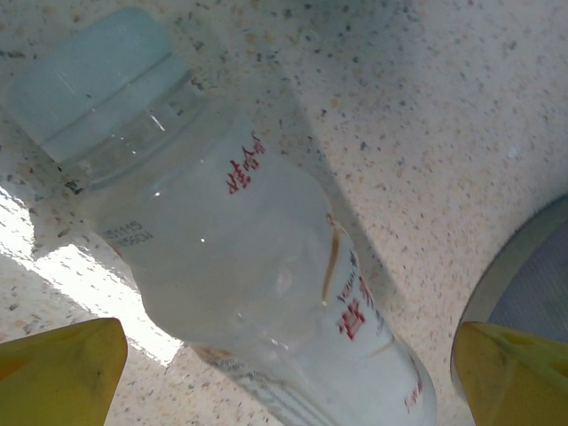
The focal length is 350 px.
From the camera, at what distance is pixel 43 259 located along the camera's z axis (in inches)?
4.80

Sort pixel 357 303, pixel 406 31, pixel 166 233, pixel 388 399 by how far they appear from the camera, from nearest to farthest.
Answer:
pixel 166 233, pixel 357 303, pixel 388 399, pixel 406 31

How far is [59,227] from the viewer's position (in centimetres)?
12.0

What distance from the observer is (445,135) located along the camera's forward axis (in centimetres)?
18.5

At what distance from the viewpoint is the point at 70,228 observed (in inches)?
4.80

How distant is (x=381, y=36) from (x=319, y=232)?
0.100 meters

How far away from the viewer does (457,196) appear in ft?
0.675

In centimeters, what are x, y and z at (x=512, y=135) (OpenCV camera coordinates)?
(13.9, -4.7, 20.9)

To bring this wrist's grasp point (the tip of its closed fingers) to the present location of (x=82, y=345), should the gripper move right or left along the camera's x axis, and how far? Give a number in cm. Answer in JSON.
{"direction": "left", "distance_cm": 4.6}

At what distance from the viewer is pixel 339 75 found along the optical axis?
0.146 m

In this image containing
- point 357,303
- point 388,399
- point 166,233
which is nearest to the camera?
point 166,233

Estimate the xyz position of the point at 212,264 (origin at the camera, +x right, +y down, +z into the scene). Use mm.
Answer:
(-18, 14, 89)

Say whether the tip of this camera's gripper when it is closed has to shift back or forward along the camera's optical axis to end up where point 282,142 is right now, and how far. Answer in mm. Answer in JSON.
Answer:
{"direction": "forward", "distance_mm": 52}

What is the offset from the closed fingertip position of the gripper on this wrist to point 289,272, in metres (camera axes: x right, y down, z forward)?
(0.000, -0.018, 0.002)

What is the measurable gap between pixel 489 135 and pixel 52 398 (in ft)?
0.745

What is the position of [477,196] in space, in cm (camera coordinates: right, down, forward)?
(12.0, -1.0, 21.3)

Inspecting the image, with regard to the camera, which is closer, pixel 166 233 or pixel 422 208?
pixel 166 233

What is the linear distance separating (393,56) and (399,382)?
5.45 inches

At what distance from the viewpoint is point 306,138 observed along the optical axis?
14.9 centimetres

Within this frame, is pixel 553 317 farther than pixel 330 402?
Yes

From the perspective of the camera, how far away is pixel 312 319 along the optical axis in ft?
0.333

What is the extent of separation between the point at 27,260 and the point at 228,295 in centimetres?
8.1

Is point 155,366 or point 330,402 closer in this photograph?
point 330,402

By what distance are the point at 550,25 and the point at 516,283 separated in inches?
6.33

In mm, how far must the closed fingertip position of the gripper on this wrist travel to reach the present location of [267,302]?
12

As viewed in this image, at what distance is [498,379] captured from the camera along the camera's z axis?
75mm

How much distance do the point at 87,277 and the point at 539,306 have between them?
282 millimetres
